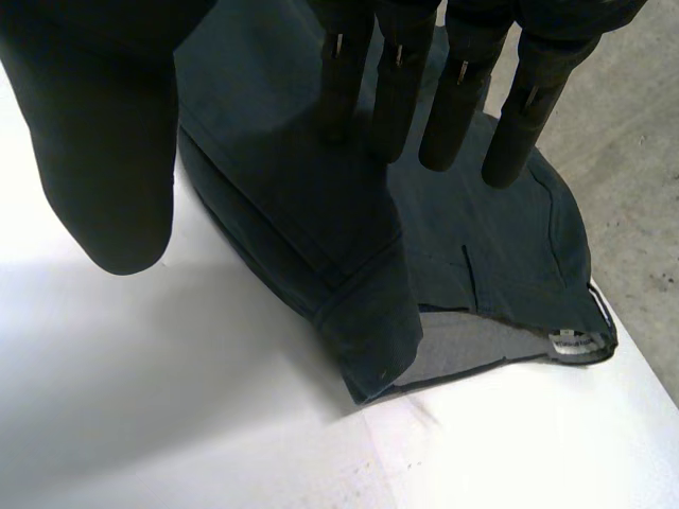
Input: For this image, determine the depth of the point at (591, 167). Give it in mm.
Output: Around 610 mm
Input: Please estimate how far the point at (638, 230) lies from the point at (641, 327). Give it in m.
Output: Around 0.133 m
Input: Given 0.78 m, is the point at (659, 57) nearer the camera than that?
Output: Yes
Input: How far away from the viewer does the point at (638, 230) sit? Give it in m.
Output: Around 0.570 m
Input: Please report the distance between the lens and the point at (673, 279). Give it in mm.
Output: Around 542 mm
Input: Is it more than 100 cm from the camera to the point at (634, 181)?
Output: No
